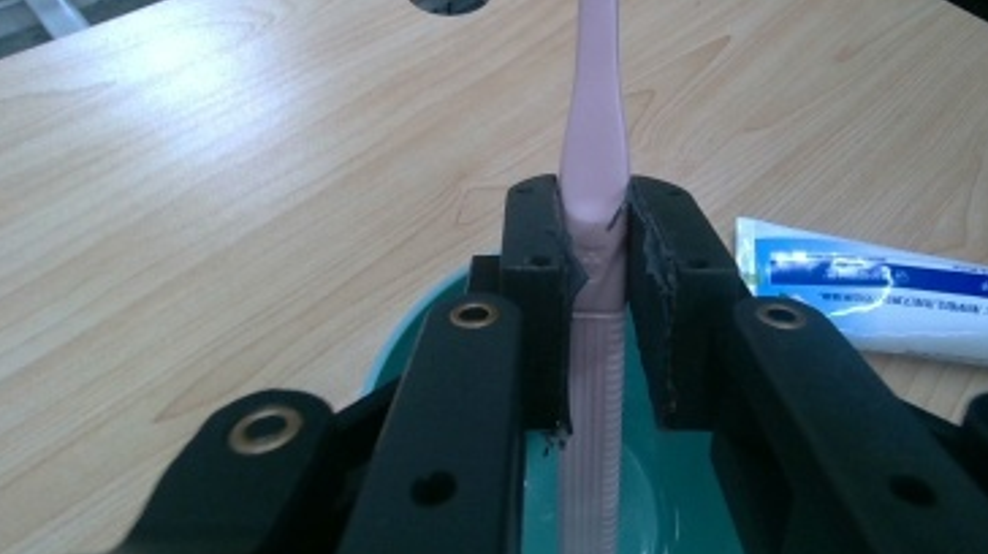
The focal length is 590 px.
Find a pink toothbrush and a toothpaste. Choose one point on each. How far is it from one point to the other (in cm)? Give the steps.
Pink toothbrush: at (593, 158), depth ≈ 10.4 cm
Toothpaste: at (918, 305), depth ≈ 22.1 cm
Difference across the image ≈ 13.6 cm
Depth difference = 22.1 − 10.4 = 11.7 cm
Straight-line distance = √(difference across the image² + depth difference²) = √(13.6² + 11.7²) = 17.9 cm
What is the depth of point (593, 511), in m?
0.109
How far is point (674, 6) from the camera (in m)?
0.351
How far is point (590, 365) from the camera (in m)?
0.104
